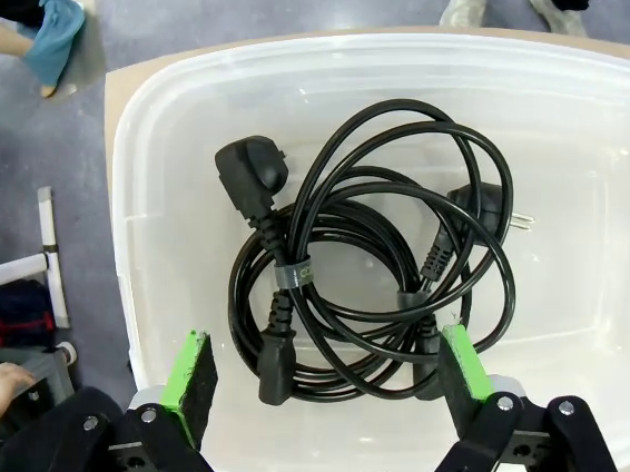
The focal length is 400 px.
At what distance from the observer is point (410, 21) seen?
1.05 m

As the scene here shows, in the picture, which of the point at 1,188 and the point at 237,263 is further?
the point at 1,188

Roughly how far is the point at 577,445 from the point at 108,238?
4.522 ft

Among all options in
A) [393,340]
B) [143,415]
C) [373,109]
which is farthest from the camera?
[393,340]

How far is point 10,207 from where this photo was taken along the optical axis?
4.115 ft

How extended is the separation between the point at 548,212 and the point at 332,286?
157 millimetres

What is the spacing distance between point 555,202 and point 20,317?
1.59 m

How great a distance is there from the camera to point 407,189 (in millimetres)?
205

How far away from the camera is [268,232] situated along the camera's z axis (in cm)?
20.8

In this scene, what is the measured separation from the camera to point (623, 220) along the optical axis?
0.23m

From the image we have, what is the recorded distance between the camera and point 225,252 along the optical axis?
0.24 m

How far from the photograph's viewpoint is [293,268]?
209 mm

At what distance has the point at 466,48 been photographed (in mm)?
138

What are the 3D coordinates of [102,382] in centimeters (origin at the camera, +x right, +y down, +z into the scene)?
(-80.7, 55.4, 131.6)

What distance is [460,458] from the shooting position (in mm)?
76

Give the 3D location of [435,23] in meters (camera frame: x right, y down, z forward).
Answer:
(0.353, -0.627, 1.041)

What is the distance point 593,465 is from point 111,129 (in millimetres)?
332

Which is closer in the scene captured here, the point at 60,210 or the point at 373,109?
the point at 373,109

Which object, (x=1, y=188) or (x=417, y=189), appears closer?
(x=417, y=189)

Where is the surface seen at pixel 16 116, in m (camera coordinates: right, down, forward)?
(-1.158, -0.457, 1.204)

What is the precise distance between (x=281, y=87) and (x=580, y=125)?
17.9cm

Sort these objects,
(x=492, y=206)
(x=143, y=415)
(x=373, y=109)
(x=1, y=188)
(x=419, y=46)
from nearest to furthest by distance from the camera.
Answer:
(x=143, y=415) → (x=419, y=46) → (x=373, y=109) → (x=492, y=206) → (x=1, y=188)

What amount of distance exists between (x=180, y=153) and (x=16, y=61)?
163.8cm
